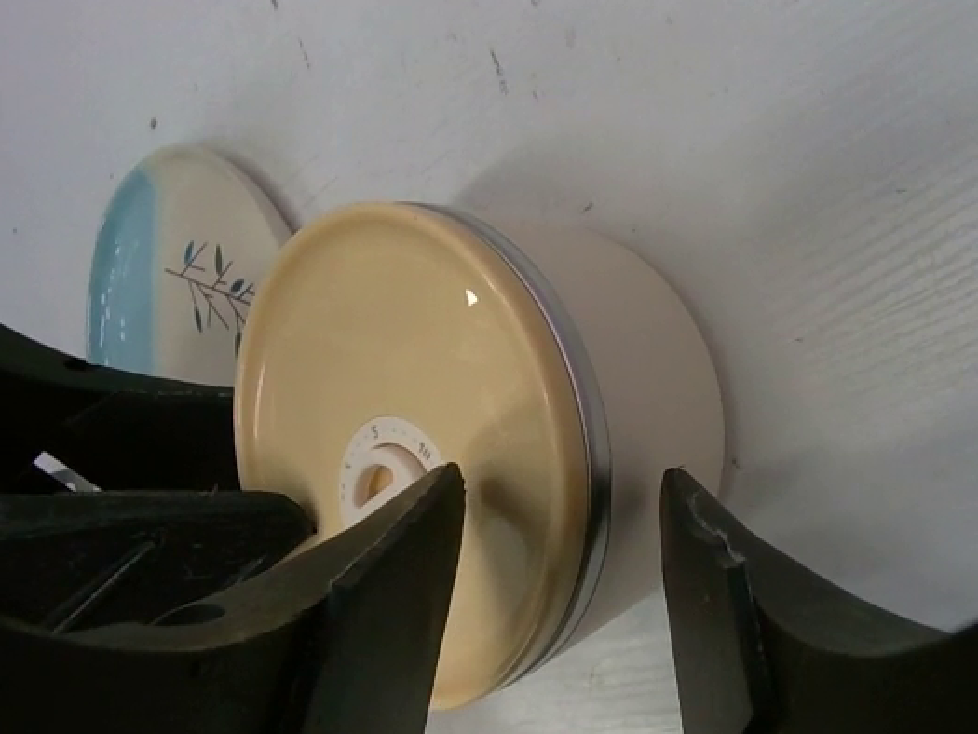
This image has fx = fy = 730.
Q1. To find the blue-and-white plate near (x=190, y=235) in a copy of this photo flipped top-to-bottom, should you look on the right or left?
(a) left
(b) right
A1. a

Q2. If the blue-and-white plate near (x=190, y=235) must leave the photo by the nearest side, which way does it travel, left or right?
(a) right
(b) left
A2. b

